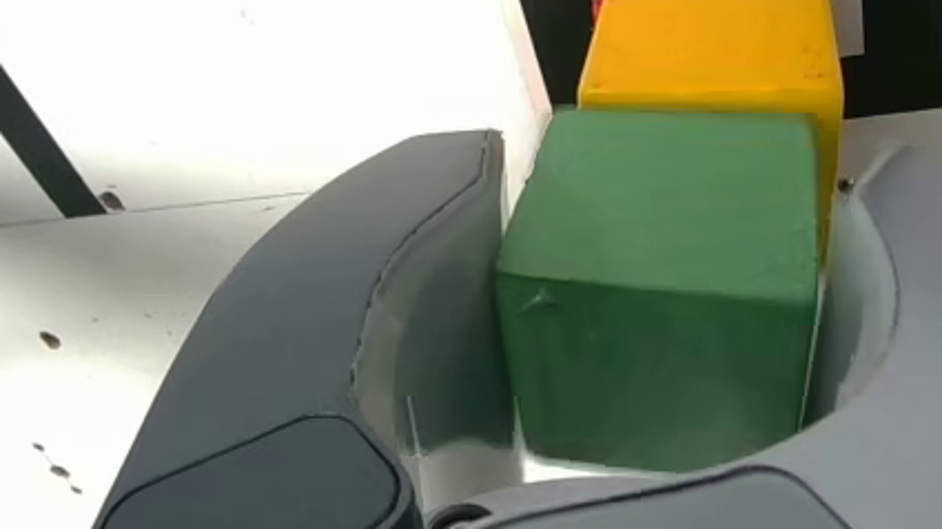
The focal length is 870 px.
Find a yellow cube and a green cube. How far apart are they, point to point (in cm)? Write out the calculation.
Yellow cube: at (712, 43), depth ≈ 13.8 cm
Green cube: at (659, 257), depth ≈ 10.4 cm
Gap across the image ≈ 3.6 cm
Depth gap = 13.8 - 10.4 = 3.4 cm
Total distance = sqrt(gap across the image^2 + depth gap^2) = sqrt(3.6^2 + 3.4^2) = 5.0 cm
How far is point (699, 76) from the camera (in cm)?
13.2
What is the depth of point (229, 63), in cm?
25.1
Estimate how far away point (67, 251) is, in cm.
32.4
